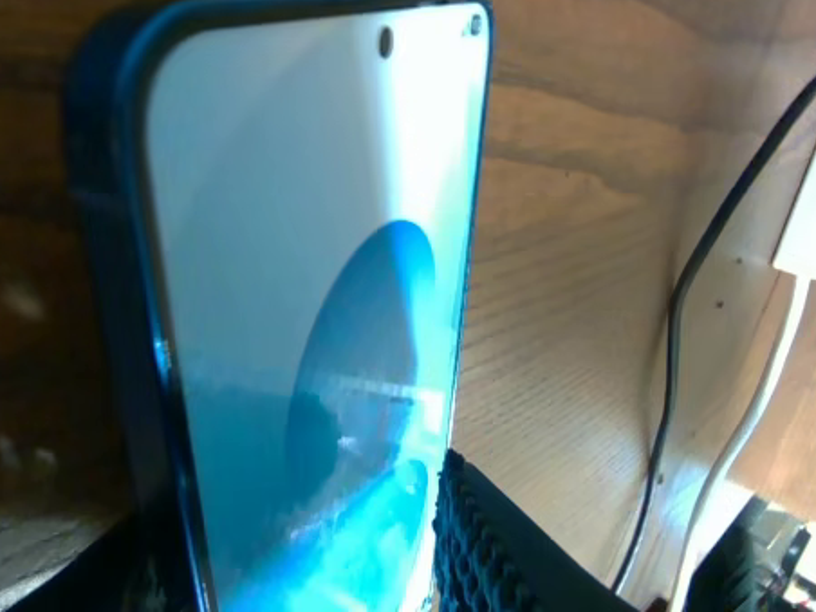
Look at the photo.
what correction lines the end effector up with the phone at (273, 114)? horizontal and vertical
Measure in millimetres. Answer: 5 millimetres to the left, 61 millimetres up.
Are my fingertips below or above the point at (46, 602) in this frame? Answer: Above.
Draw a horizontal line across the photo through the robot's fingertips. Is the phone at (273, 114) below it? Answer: No.
